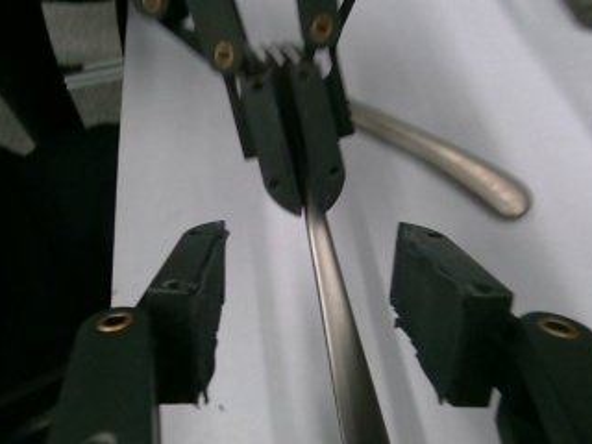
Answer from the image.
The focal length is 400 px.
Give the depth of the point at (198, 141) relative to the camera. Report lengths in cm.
21.3
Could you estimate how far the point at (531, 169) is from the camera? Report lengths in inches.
7.6
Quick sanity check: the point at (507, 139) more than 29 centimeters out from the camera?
nope
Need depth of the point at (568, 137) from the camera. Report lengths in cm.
19.9
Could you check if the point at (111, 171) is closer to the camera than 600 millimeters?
yep
